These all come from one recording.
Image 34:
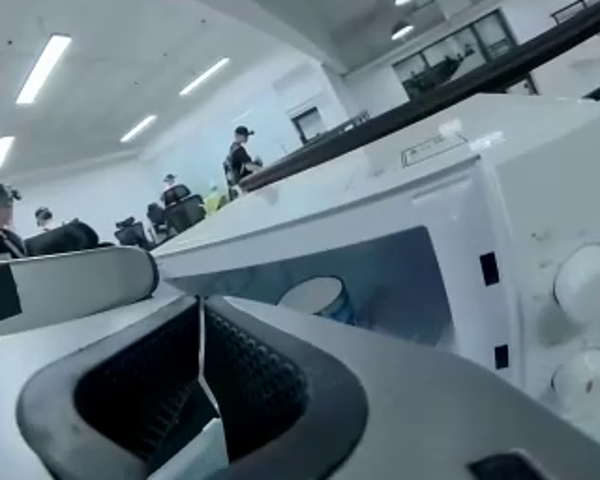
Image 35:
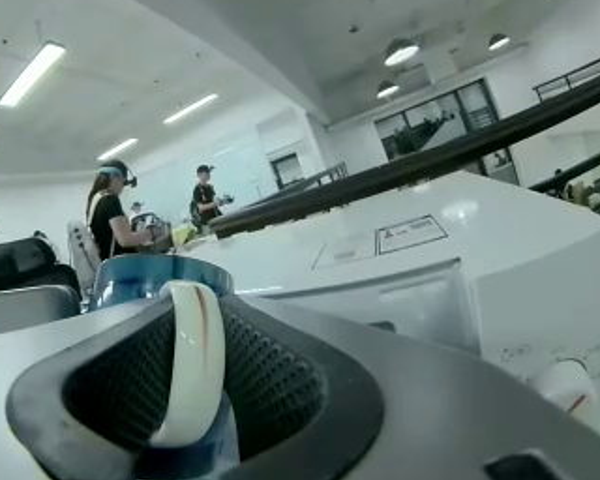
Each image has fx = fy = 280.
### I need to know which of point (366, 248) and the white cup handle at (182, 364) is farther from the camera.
Point (366, 248)

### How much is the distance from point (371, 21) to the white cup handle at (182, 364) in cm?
448.1 cm

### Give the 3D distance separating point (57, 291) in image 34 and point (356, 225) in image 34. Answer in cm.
17.4 cm

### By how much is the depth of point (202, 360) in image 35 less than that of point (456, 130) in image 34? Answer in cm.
12.4 cm

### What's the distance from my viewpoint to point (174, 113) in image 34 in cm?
459.5 cm

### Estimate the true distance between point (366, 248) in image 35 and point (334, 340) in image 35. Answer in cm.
14.0 cm

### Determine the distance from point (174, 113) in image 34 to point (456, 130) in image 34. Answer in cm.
548.0 cm

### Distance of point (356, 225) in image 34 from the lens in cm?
20.1 cm

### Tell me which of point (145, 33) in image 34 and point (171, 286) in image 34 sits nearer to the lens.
Point (171, 286) in image 34

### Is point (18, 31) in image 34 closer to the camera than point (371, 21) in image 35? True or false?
True

